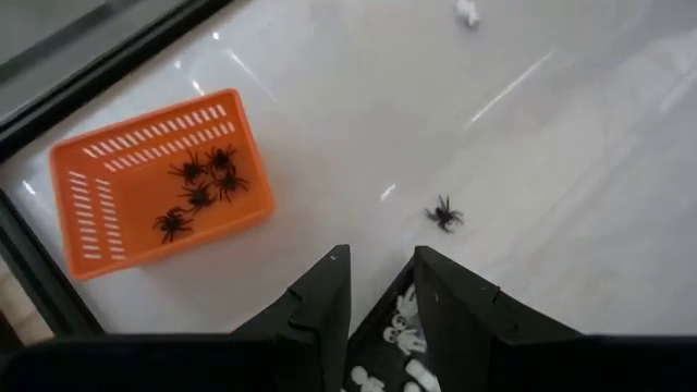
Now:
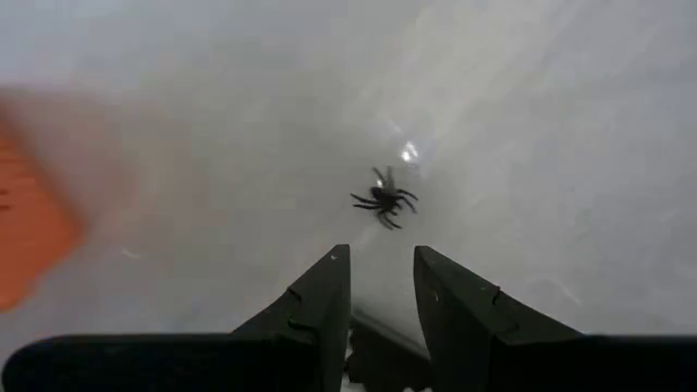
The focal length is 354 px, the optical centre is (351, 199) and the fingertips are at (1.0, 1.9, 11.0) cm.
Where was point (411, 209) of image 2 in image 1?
[459, 222]
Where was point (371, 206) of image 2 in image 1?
[435, 218]
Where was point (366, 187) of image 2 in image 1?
[433, 206]
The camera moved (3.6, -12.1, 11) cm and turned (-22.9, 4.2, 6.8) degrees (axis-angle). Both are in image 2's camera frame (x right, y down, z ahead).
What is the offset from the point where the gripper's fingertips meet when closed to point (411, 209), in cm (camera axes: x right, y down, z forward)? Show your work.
Same point in image 1: (459, 222)
Lens distortion: small
Corrected for the turn = (459, 222) rotated by (22.9, -4.2, -6.8) degrees = (430, 65)
Disparity in y = 65 - 209 = -144 px
Pixels from centre = 65 - 199 = -134 px
Depth = (focal length * move down - pixels from centre * move ahead) / disparity = (354 * (-12.1) - (-134) * 11) / (-144) = (-4283.4 - (-1474)) / (-144) = -2809.4 / (-144) = 19.5 cm
Right of the camera = (x - centre x) * depth / focal length = (411 - 351) * 19.5 / 354 = 3.3 cm
Down from the camera = (y - centre y) * depth / focal length = (209 - 199) * 19.5 / 354 = 0.6 cm
From the fingertips = (right, down, depth) - fingertips = (3.3, 0.6, 19.5) - (1.0, 1.9, 11.0) = (2.3, -1.3, 8.5) cm
Would the fingertips close on that exact spot? no
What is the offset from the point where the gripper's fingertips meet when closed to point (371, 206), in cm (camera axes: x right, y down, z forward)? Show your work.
Same point in image 1: (435, 218)
Lens distortion: small
Corrected for the turn = (435, 218) rotated by (22.9, -4.2, -6.8) degrees = (405, 63)
Disparity in y = 63 - 206 = -143 px
Pixels from centre = 63 - 199 = -136 px
Depth = (focal length * move down - pixels from centre * move ahead) / disparity = (354 * (-12.1) - (-136) * 11) / (-143) = (-4283.4 - (-1496)) / (-143) = -2787.4 / (-143) = 19.5 cm
Right of the camera = (x - centre x) * depth / focal length = (371 - 351) * 19.5 / 354 = 1.1 cm
Down from the camera = (y - centre y) * depth / focal length = (206 - 199) * 19.5 / 354 = 0.4 cm
From the fingertips = (right, down, depth) - fingertips = (1.1, 0.4, 19.5) - (1.0, 1.9, 11.0) = (0.1, -1.5, 8.5) cm
Would the fingertips close on that exact spot? no
